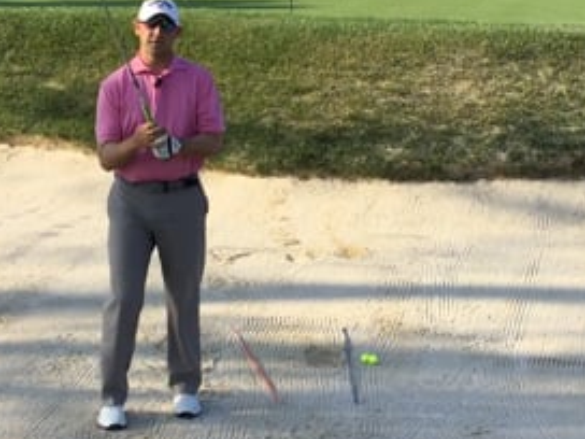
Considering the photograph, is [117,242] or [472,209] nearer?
[117,242]

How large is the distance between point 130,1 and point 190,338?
12134mm

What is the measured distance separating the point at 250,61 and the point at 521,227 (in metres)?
3.07

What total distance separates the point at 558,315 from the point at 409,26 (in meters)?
4.44

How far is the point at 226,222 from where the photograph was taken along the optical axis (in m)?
7.60

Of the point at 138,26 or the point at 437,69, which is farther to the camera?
the point at 437,69

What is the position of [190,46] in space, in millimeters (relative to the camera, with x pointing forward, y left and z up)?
(9950, 809, 1372)

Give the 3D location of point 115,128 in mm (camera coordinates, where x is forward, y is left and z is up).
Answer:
(4697, 662, 341)

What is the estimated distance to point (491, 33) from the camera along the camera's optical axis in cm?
977

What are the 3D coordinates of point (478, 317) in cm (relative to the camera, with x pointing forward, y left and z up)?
(629, -92, -49)

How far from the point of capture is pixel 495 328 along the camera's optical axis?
243 inches

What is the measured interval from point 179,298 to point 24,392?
0.95 meters

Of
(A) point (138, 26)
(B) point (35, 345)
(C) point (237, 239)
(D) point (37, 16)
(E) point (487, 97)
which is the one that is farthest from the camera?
(D) point (37, 16)

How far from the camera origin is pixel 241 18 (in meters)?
10.7

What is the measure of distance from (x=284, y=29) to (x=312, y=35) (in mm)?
290

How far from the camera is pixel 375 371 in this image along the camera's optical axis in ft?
18.8

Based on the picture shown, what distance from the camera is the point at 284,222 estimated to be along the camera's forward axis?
7558 millimetres

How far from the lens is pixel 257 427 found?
5.12 m

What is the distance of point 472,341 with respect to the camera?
6.03 m

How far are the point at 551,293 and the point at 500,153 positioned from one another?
170 centimetres

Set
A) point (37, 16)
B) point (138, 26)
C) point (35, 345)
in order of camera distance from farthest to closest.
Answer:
point (37, 16), point (35, 345), point (138, 26)

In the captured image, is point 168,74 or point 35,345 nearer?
point 168,74

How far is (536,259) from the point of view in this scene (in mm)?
6952
